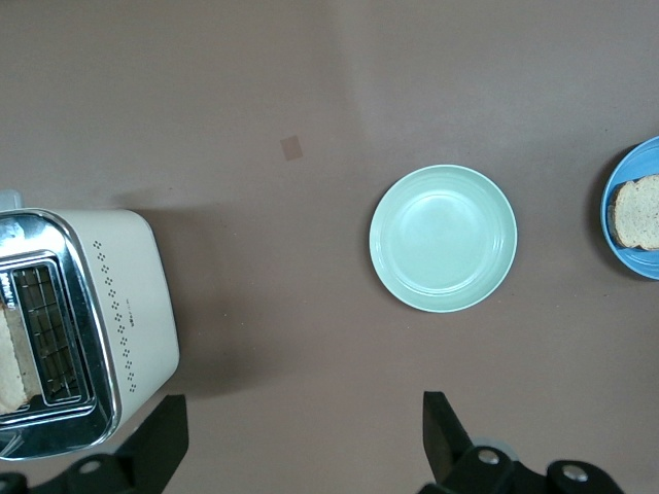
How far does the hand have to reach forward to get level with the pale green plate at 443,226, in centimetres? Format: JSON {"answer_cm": 39.0}
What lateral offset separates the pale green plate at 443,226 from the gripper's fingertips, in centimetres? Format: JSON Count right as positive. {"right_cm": 16.1}
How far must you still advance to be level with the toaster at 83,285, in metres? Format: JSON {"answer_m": 0.218}
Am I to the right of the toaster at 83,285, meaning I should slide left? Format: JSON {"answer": true}
